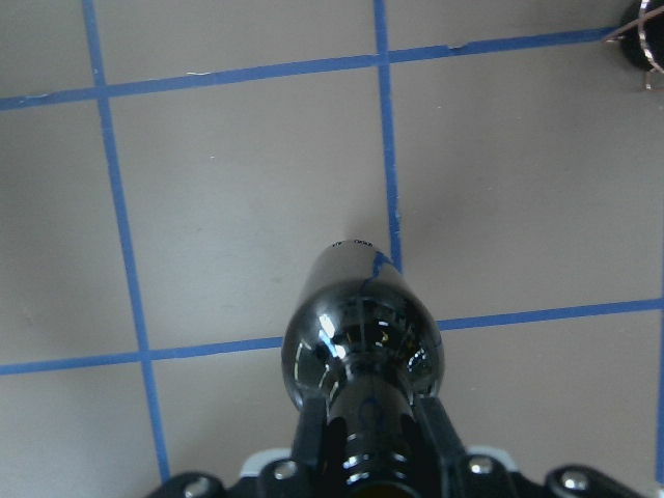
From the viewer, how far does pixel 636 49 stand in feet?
1.307

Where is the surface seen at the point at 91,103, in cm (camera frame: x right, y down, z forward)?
(-21.1, -12.3, 41.1)

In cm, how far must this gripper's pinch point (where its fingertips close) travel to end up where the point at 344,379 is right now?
2.2

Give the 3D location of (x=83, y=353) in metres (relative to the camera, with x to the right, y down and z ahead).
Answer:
(-0.240, 0.101, 0.450)

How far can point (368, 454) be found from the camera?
0.125 m

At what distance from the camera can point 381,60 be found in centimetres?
40.3

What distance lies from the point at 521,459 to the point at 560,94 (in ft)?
1.123

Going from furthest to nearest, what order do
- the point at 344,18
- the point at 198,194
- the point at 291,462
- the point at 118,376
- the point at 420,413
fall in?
1. the point at 118,376
2. the point at 198,194
3. the point at 344,18
4. the point at 420,413
5. the point at 291,462

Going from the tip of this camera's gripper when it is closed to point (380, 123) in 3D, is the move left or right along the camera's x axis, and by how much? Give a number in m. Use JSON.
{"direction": "right", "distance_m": 0.026}

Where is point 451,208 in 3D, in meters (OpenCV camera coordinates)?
(0.101, -0.033, 0.424)

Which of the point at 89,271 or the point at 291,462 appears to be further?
the point at 89,271

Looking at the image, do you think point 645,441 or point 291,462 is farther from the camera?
point 645,441

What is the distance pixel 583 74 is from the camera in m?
0.403

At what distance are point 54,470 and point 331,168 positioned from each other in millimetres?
405

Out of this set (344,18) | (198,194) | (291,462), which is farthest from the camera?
(198,194)

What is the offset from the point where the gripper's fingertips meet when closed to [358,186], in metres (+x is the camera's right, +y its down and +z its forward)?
(0.007, -0.112, 0.262)

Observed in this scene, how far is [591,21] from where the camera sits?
1.299 feet

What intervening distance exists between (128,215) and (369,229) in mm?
216

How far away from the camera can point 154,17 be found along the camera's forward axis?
39.8 centimetres

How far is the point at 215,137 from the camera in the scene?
41.5cm

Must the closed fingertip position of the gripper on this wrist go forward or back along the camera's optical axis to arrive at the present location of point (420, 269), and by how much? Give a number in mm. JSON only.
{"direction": "forward", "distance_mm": 274}

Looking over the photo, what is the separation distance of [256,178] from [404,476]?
1.101ft

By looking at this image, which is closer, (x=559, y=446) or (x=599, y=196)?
(x=599, y=196)

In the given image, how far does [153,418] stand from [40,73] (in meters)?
0.328

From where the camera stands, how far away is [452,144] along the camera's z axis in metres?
0.415

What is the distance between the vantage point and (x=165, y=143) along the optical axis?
41.6 centimetres

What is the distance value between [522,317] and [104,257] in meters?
0.386
